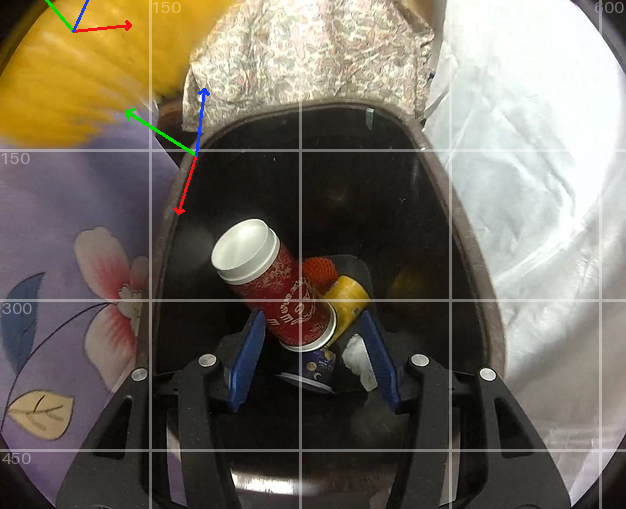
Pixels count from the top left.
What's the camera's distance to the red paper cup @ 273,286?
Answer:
8.4 in.
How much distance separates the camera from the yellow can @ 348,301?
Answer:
13.6 in or so.
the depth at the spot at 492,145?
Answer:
That's 6.5 in.
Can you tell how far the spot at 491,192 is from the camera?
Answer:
It's 7.3 in away.
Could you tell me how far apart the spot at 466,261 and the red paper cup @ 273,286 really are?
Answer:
Close to 6.2 in.
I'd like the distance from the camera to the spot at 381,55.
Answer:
Maybe 14.7 in.
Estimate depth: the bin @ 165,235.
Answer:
The camera is 5.8 in from the bin @ 165,235.
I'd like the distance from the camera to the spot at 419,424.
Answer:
Close to 1.8 in.
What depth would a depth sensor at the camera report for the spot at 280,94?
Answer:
It's roughly 18.3 in from the lens.
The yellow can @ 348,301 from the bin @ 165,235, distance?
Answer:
Close to 10.4 in.
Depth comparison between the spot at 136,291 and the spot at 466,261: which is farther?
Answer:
The spot at 136,291.
